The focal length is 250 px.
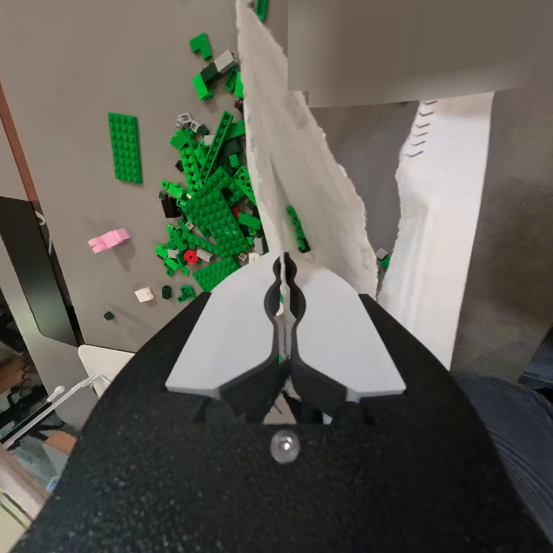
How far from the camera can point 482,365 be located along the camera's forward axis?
0.234m

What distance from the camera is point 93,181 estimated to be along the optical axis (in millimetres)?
301

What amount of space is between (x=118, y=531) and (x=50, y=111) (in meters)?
0.397

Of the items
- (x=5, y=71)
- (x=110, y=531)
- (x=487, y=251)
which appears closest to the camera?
(x=110, y=531)

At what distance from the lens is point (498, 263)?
0.648ft

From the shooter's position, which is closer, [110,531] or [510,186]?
[110,531]

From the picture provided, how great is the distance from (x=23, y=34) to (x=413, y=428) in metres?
0.444

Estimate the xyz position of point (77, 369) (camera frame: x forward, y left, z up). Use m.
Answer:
(0.496, 0.381, -0.176)

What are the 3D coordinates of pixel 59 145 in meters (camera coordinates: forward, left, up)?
(0.296, 0.252, 0.153)

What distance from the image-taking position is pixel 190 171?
251 mm

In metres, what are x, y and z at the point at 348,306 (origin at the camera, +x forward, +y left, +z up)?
(0.089, -0.026, -0.011)

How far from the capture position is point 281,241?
0.120 meters

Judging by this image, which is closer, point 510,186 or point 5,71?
point 510,186

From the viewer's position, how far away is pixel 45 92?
27.3 cm

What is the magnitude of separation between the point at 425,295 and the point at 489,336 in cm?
18.8

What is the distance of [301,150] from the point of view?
0.295 feet

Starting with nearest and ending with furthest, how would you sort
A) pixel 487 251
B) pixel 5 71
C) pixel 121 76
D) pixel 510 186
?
pixel 510 186
pixel 487 251
pixel 121 76
pixel 5 71

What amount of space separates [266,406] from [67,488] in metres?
0.321

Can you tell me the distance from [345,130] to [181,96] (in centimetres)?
15.2

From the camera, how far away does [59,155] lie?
30.2 cm

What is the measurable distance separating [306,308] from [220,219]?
0.612 ft

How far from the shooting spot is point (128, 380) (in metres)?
0.067

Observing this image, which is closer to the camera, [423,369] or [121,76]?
[423,369]
